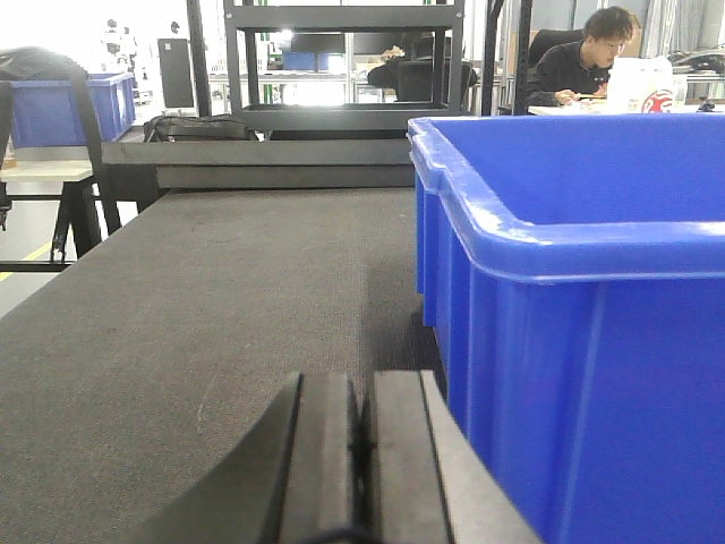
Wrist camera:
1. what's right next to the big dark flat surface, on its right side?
a big blue plastic bin is next to it on the right.
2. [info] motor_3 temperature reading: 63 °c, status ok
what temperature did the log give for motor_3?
the log gave 63 °c for motor_3.
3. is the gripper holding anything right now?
no, the gripper isn't holding anything.
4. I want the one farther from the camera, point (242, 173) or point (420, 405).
point (242, 173)
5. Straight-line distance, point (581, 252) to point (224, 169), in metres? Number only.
0.837
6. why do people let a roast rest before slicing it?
resting helps the meat hold on to its juices when you cut it.
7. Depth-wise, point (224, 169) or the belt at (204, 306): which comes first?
belt at (204, 306)
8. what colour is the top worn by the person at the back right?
black
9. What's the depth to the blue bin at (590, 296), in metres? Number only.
0.191
